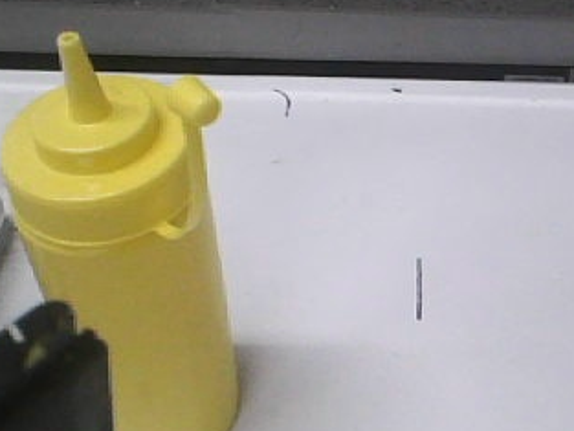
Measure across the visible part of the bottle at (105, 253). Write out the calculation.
True size: about 5.8 cm
Edges: (30, 258), (215, 246)
Size in the image = sqrt((215 - 30)^2 + (258 - 246)^2) = 185 px
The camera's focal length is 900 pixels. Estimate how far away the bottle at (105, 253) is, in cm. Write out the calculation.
Depth = focal length * true size / size in the image = 900 * 5.8 / 185 = 28.2 cm
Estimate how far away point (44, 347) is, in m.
0.10
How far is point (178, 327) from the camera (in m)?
0.32
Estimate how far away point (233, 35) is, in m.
0.56
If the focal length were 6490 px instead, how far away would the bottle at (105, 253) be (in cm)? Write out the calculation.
Depth = focal length * true size / size in the image = 6490 * 5.8 / 185 = 203.5 cm
